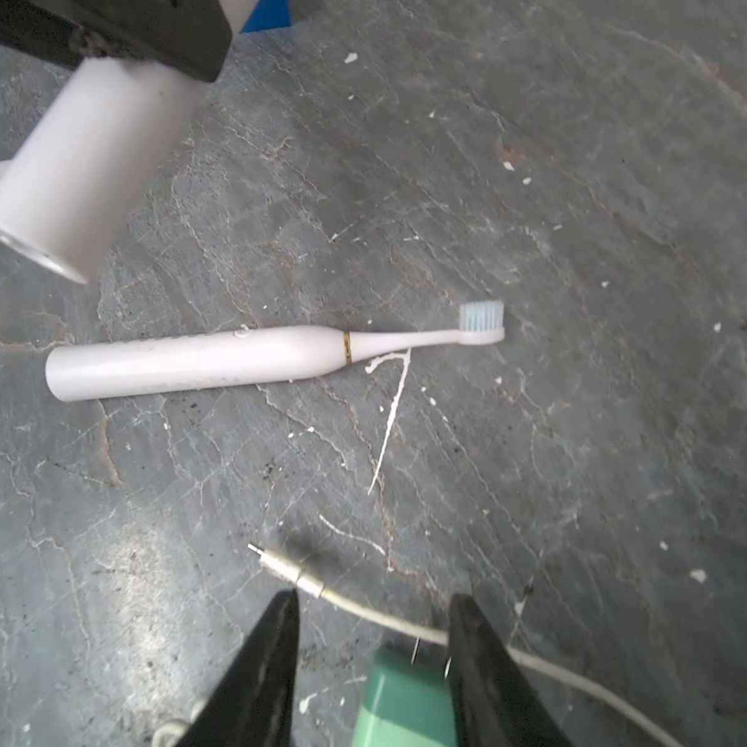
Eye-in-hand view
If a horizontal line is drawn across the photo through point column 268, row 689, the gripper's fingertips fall above it.
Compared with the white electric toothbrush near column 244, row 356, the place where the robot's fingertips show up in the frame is lower.
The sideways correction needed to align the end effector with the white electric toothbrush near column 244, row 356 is 0.061 m left.
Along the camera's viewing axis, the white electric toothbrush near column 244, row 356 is 0.187 m out.
